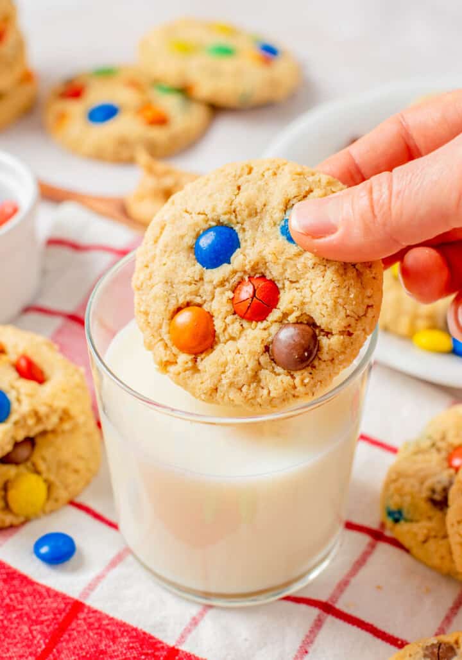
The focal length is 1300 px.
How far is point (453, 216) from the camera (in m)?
0.364
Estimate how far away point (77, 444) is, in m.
0.463
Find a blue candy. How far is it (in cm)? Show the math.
Pixel: (216, 246)
Edges: (199, 261), (235, 230)
Size in the image = √((235 - 199)² + (261 - 230)²) = 48 px
Physical size ≈ 1.4 cm
Depth = focal length · physical size / size in the image = 1300 · 1.4 / 48 = 37.9 cm
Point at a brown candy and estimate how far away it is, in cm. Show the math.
Pixel: (294, 347)
Edges: (276, 363), (313, 328)
Size in the image = √((313 - 276)² + (363 - 328)²) = 51 px
Physical size ≈ 1.4 cm
Depth = focal length · physical size / size in the image = 1300 · 1.4 / 51 = 35.7 cm
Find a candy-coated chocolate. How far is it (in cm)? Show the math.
Pixel: (192, 330)
Edges: (191, 305), (193, 354)
Size in the image = √((193 - 191)² + (354 - 305)²) = 49 px
Physical size ≈ 1.4 cm
Depth = focal length · physical size / size in the image = 1300 · 1.4 / 49 = 37.1 cm
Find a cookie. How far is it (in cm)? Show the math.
Pixel: (250, 289)
Edges: (188, 184), (309, 396)
Size in the image = √((309 - 188)² + (396 - 184)²) = 244 px
Physical size ≈ 7.0 cm
Depth = focal length · physical size / size in the image = 1300 · 7.0 / 244 = 37.3 cm
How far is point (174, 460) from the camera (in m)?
0.382
